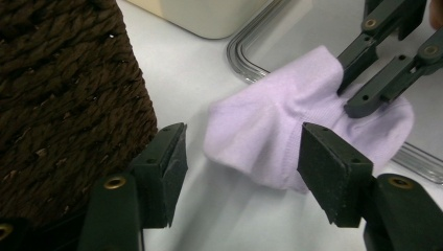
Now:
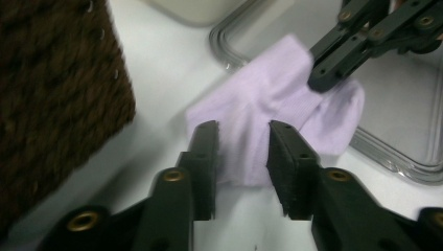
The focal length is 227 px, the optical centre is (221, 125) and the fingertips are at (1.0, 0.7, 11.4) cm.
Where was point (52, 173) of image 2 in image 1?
[81, 193]
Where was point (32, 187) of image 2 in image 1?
[64, 208]
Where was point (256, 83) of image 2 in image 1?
[283, 87]
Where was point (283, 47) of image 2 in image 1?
[314, 56]
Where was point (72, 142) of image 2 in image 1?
[98, 162]
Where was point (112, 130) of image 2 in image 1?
[135, 148]
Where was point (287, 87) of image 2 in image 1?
[316, 93]
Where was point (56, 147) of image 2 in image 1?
[84, 168]
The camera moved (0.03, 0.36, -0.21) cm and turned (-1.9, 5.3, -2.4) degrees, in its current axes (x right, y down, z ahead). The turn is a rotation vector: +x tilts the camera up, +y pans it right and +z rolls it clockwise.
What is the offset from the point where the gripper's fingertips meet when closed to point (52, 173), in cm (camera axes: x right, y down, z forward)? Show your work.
Match in image 1: (81, 193)
Lens distortion: small
Without the rotation = (81, 193) rotated by (1.9, -5.3, 2.4) degrees = (49, 182)
Disparity in y = 182 - 173 = 9 px, too small to triangulate
Estimated depth: about 10.1 cm
Right of the camera = (x - centre x) * depth / focal length = (52 - 221) * 10.1 / 227 = -7.5 cm
Down from the camera = (y - centre y) * depth / focal length = (173 - 125) * 10.1 / 227 = 2.1 cm
Offset = (right, down, depth) - fingertips = (-7.5, 2.1, 10.1) - (1.0, 0.7, 11.4) = (-8.5, 1.4, -1.3) cm
Would closing now pinch that exact spot? no
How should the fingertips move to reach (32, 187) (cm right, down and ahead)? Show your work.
Match in image 1: (64, 208)
Lens distortion: small, but the shift is too small to rely on once the turn is undone
Estimated depth: about 9.6 cm
Right of the camera = (x - centre x) * depth / focal length = (32 - 221) * 9.6 / 227 = -8.0 cm
Down from the camera = (y - centre y) * depth / focal length = (187 - 125) * 9.6 / 227 = 2.6 cm
Offset = (right, down, depth) - fingertips = (-8.0, 2.6, 9.6) - (1.0, 0.7, 11.4) = (-9.0, 1.9, -1.8) cm
Would closing now pinch that exact spot? no
